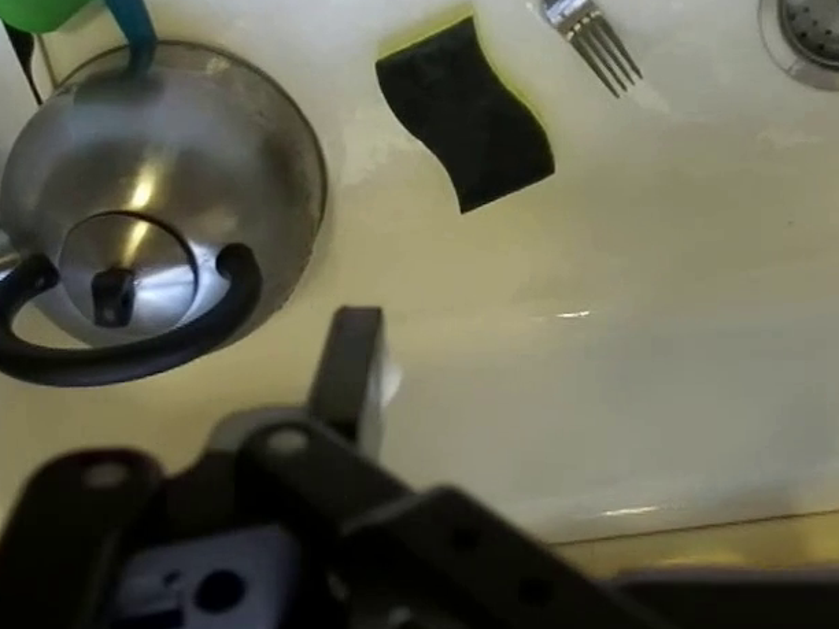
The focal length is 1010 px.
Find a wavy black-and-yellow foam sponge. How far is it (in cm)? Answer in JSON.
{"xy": [457, 107], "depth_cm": 62.4}
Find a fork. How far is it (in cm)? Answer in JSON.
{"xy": [579, 22], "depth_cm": 60.9}
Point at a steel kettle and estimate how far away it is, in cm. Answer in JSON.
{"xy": [163, 169], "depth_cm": 55.3}
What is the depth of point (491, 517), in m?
0.10
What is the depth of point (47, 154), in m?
0.57
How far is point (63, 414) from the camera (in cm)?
68.0
